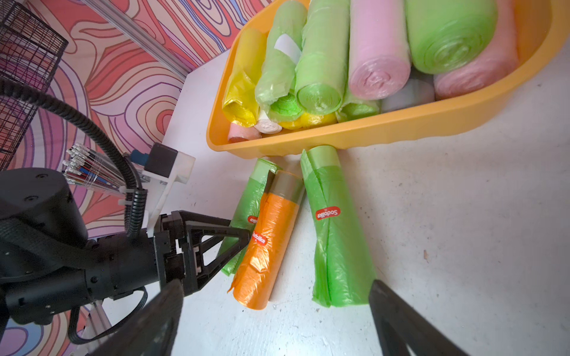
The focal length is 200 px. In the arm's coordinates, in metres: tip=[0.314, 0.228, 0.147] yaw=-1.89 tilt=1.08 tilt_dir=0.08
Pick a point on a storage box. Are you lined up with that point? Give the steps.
Storage box: pixel (370, 129)
Where the gripper would land if lowered straight down: (344, 291)
Offset right in the image ≈ 0.051 m
Offset up in the image ≈ 0.114 m
Image right, in the arm's axes = (cos(yaw), sin(yaw)) = (cos(-1.89), sin(-1.89)) = (-0.314, -0.949)
Image up, in the arm's axes = (-sin(yaw), cos(yaw)) = (0.949, -0.314)
Move = offset right · image right + offset up · image up = 0.051 · (-0.314, -0.949) + 0.114 · (0.949, -0.314) = (0.092, -0.084) m
New position = tip + move = (0.314, 0.228) + (0.092, -0.084) = (0.406, 0.144) m
Length of the move = √(0.092² + (-0.084)²) = 0.125 m
Lined up (within 0.02 m)? 0.125 ≥ 0.02, so no
